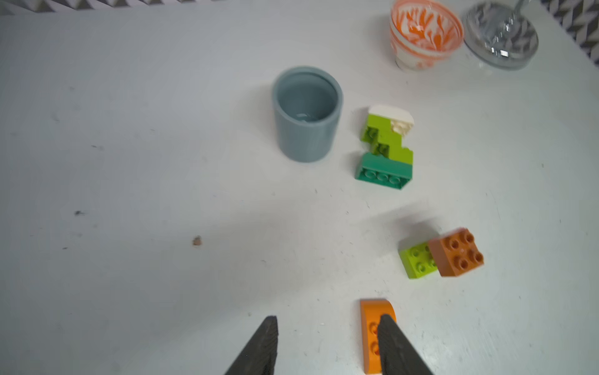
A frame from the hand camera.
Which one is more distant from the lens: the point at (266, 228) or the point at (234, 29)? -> point at (234, 29)
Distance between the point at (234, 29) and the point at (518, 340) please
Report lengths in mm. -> 566
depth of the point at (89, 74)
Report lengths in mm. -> 289
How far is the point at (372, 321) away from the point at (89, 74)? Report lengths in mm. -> 469
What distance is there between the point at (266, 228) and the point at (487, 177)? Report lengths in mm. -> 315
